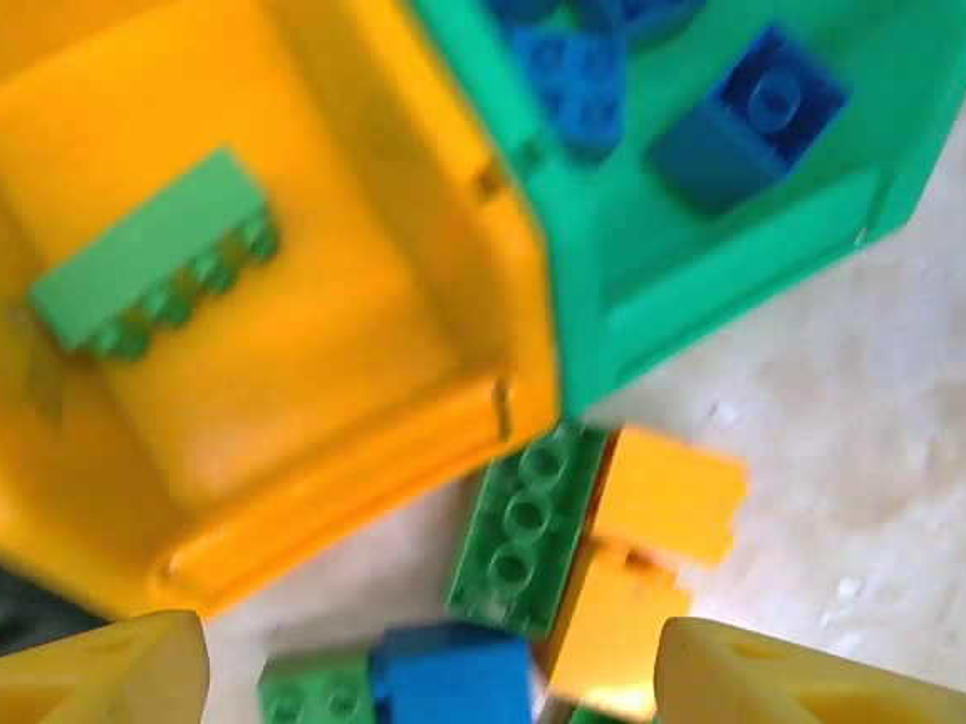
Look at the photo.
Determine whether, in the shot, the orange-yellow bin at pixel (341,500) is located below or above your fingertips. above
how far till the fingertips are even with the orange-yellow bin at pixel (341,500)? roughly 7.1 cm
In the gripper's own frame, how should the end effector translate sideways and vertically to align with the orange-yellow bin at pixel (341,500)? left 2.3 cm, then down 2.3 cm
